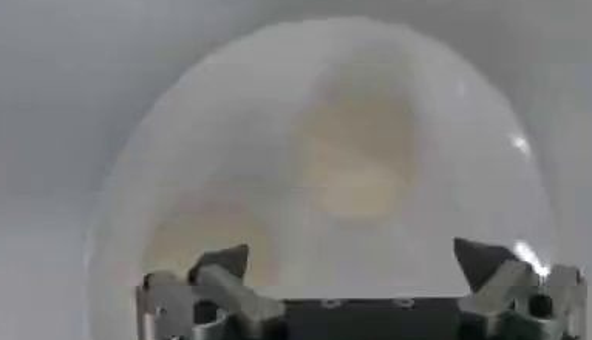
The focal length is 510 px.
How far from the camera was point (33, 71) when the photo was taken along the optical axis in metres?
0.292

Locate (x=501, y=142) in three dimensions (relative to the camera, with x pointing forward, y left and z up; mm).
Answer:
(345, -145, 19)

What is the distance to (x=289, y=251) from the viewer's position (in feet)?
1.080

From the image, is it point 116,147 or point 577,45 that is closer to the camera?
point 116,147

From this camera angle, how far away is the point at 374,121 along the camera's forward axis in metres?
0.332

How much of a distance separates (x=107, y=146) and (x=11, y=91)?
2.32 inches

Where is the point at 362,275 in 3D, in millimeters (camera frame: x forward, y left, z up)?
(343, -45, -71)

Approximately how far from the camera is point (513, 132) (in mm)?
342

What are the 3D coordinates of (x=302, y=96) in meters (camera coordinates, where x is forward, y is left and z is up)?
(0.317, -0.004, 0.046)

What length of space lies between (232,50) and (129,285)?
0.485ft

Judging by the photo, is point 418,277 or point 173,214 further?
point 418,277

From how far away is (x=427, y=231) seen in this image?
0.351 meters

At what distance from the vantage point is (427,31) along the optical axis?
1.137 ft

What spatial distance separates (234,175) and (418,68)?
0.137 meters

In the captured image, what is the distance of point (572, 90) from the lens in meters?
0.379

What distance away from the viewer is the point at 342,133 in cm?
32.8

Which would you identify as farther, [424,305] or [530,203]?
[530,203]

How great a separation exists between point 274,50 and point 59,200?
0.496 ft

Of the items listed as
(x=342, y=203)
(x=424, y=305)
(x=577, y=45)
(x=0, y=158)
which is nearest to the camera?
(x=424, y=305)

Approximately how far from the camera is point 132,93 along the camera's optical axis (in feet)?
1.000

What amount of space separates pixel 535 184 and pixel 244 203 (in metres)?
0.206

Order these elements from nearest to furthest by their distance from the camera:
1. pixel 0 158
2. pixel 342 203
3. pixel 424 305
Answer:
pixel 424 305, pixel 0 158, pixel 342 203

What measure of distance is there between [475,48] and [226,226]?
21.7 cm
